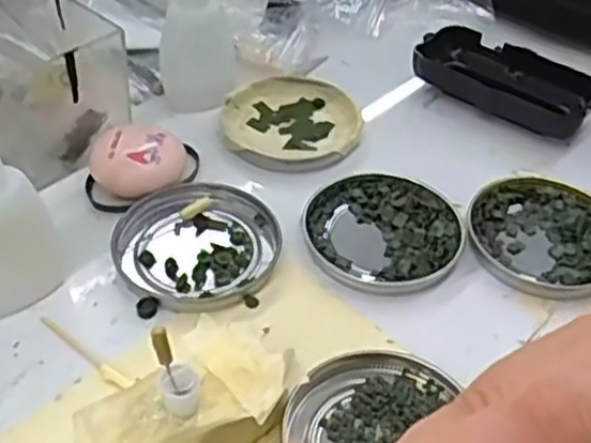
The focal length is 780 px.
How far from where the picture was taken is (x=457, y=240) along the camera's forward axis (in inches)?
15.15

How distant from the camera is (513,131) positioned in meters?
0.468

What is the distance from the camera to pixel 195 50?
1.482 ft

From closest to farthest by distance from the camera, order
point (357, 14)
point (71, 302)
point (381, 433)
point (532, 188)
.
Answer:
point (381, 433)
point (71, 302)
point (532, 188)
point (357, 14)

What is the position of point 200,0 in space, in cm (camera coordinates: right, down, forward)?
(-5.3, -12.3, 43.1)

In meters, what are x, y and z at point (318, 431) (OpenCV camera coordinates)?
(0.009, 0.085, 0.314)

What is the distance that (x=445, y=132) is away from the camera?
485 millimetres

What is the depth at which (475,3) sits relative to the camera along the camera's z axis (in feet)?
1.842

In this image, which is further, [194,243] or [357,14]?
[357,14]

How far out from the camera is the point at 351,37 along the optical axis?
1.747 feet

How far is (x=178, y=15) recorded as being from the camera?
437 millimetres

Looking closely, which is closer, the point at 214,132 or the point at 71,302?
the point at 71,302

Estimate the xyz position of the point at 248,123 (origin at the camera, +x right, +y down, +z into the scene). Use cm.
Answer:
(-2.8, -5.8, 46.1)

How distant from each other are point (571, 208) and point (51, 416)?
276 millimetres

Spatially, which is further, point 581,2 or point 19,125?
point 581,2

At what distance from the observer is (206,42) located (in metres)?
0.452

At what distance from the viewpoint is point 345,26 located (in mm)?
534

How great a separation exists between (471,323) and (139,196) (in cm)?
17.8

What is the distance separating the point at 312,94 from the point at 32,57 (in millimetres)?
167

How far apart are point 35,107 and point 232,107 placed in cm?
12.0

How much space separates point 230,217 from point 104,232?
0.063 metres

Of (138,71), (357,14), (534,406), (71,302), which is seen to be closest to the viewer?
(534,406)

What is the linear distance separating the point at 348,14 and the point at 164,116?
162 millimetres
